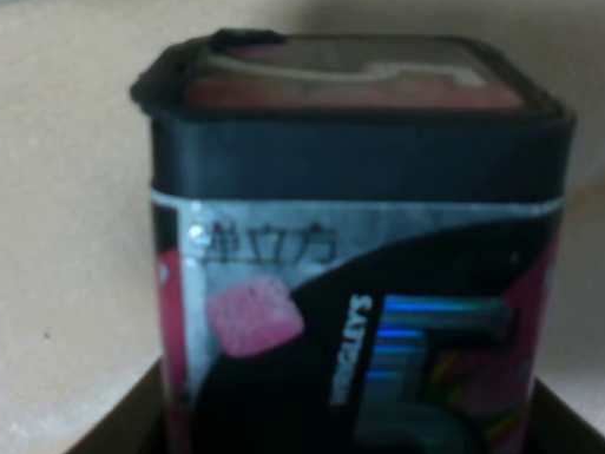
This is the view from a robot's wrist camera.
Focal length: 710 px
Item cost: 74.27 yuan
- From where the camera stands, is point (28, 330) or the small black rounded box located at (354, 272) closer? Reply in plain English.
- The small black rounded box located at (354, 272) is in front.
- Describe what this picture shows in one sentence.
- A blurry close-up shows a mostly black, round-cornered gum container with Chinese characters, a pink cube and a shiny number 5 on its front, against a plain beige surface.
- From the camera's point of view, which is nearer: point (127, 43) or point (35, 395)? Reply in plain English.
- Point (127, 43) sits closer.
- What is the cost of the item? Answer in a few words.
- 74.27 yuan
- How much distance lies between point (22, 92) and the small black rounded box located at (354, 272), point to point? Answer in meters. Reply in plain English.
- Approximately 0.092 m.
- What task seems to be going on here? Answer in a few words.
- Gripping or picking up a container
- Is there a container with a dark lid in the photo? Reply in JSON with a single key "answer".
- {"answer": "yes"}
